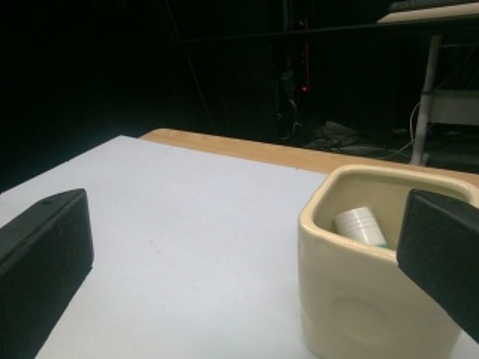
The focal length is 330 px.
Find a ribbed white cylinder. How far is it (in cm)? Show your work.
Pixel: (358, 223)
Edges: (336, 226), (377, 226)
Size in the image = 377 - 336 = 41 px
Physical size ≈ 2.5 cm
Depth = focal length × physical size / size in the image = 330 × 2.5 / 41 = 20.1 cm
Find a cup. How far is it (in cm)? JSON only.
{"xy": [377, 292], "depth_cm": 14.9}
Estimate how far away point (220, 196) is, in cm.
41.0
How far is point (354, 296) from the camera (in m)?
0.158
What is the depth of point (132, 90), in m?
1.319
